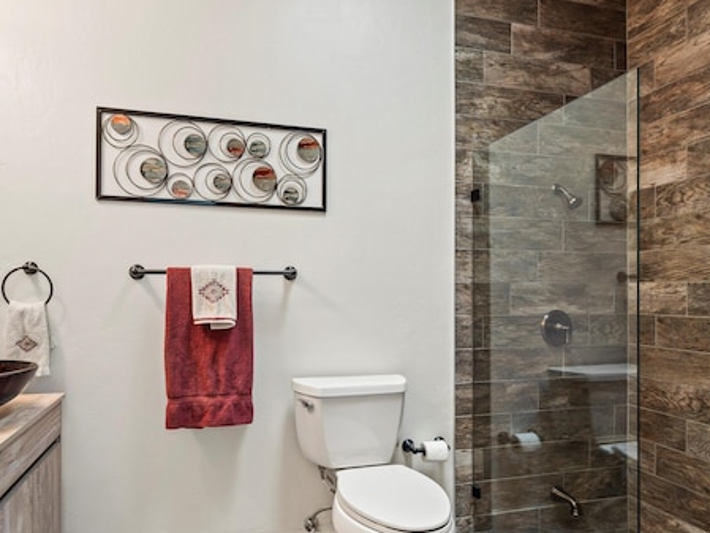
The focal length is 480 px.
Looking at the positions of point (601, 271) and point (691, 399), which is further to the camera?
point (691, 399)

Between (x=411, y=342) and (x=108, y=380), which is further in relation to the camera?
(x=411, y=342)

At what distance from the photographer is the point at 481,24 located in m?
2.32

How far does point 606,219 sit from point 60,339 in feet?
6.56

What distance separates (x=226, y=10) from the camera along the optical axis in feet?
6.54

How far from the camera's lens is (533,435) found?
198 centimetres

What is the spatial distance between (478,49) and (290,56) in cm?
87

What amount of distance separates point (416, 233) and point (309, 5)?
42.6 inches

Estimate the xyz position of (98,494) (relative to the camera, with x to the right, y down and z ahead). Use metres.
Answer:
(-0.98, 0.87, 1.74)

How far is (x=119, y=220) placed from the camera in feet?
5.98

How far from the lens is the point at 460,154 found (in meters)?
2.28

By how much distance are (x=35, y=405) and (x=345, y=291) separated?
122 cm

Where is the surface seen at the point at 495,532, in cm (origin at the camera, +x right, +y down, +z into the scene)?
(62, 118, 210)

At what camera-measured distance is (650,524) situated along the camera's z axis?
210 centimetres

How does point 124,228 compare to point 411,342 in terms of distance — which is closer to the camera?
point 124,228

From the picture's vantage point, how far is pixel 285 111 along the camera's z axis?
2.06 metres

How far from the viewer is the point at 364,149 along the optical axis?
216 centimetres

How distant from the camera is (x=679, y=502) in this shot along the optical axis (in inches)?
78.6

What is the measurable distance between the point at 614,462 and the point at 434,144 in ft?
4.81

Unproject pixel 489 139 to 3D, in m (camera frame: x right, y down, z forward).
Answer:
(0.61, -0.58, 2.29)

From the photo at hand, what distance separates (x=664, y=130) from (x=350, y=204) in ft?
4.68
